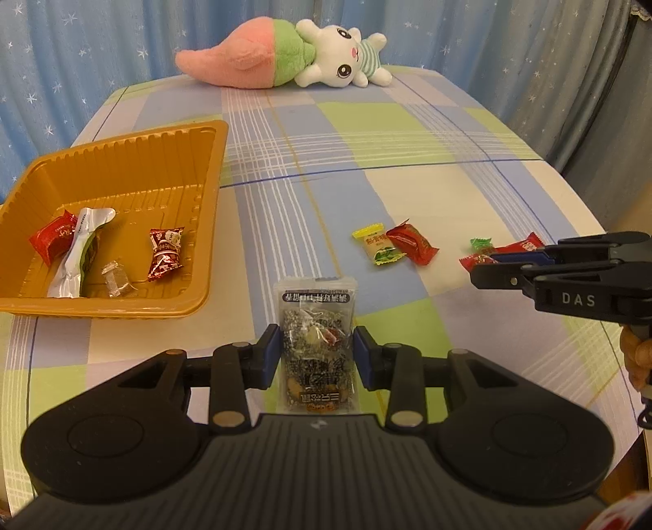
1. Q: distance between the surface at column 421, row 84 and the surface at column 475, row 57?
42.7 cm
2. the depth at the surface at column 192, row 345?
20.9 cm
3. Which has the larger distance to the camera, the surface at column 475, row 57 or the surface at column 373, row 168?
the surface at column 475, row 57
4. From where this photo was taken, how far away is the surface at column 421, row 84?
55.9 cm
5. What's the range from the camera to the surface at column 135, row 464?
4.1 cm
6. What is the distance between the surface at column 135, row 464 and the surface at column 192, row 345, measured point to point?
18.1 cm
